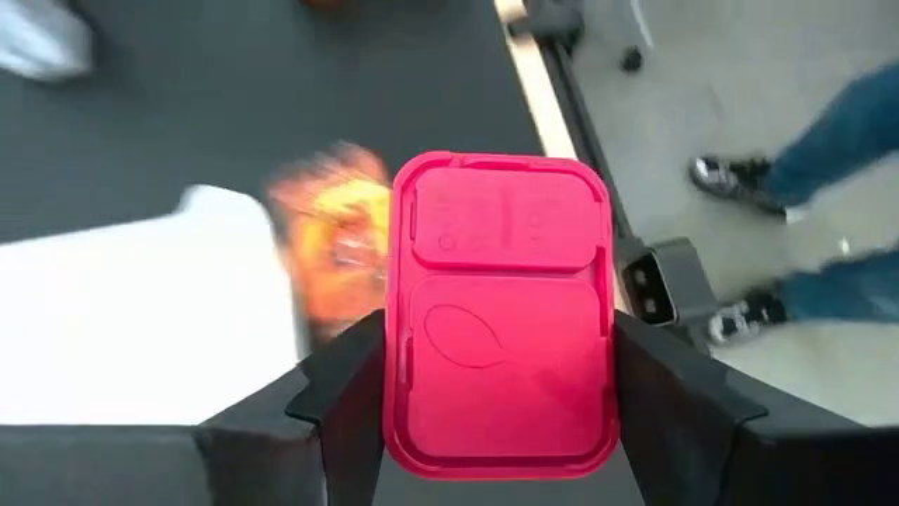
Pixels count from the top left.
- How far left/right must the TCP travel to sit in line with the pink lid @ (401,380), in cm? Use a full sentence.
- With respect to the gripper tips, the lateral displacement of the pink lid @ (401,380) is 2.0 centimeters to the left.
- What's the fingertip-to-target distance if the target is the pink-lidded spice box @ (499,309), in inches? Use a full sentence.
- From the end effector fingertips to the pink-lidded spice box @ (499,309) it is 1.0 inches.
